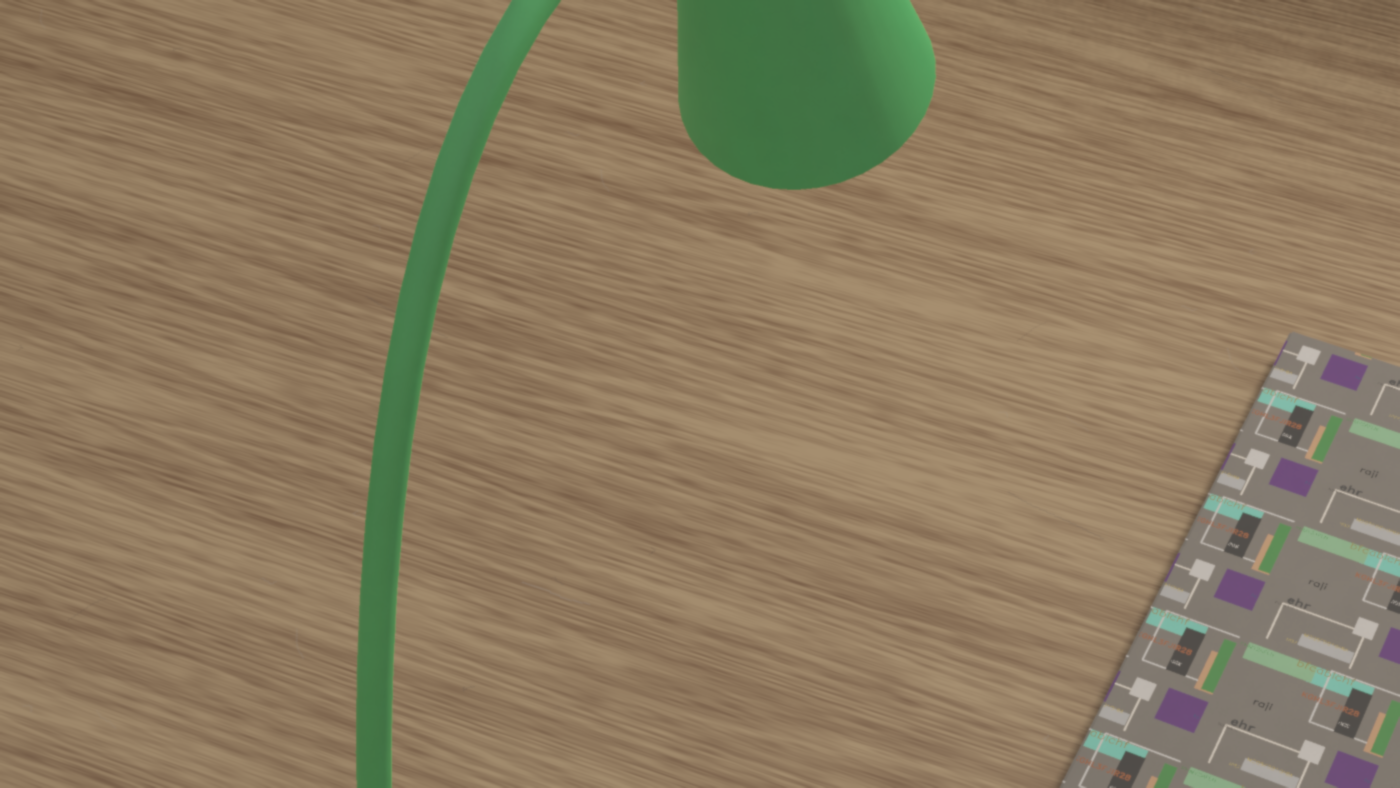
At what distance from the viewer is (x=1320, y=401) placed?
1133 millimetres

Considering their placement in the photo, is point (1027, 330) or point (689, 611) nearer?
point (689, 611)

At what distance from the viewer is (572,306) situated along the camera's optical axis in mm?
1183

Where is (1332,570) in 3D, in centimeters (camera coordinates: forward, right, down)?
(107.4, 22.7, 6.3)

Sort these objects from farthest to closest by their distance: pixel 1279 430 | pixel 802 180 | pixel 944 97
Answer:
pixel 944 97, pixel 1279 430, pixel 802 180

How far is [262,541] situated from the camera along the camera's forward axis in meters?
1.10

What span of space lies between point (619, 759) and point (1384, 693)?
0.27 metres

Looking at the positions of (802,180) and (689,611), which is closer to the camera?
(802,180)

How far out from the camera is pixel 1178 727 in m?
1.02

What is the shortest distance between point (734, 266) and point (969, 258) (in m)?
0.10

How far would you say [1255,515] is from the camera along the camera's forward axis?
1092mm

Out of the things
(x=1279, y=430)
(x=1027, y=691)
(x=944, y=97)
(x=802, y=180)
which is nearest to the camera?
(x=802, y=180)

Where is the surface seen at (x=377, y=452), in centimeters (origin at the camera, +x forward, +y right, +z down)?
(73.5, -7.9, 1.4)

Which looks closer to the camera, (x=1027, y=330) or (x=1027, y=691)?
(x=1027, y=691)

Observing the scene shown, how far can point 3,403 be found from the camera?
3.752 ft

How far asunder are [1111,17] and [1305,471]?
0.28m

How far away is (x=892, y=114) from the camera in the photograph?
80.9cm

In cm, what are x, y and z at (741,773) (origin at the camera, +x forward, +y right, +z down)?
(102.4, 1.4, 13.0)

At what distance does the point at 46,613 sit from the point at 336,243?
8.40 inches

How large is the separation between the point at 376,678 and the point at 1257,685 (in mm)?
381

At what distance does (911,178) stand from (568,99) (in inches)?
5.96

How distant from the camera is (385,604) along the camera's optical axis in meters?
0.76

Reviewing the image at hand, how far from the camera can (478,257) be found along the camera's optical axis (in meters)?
1.20
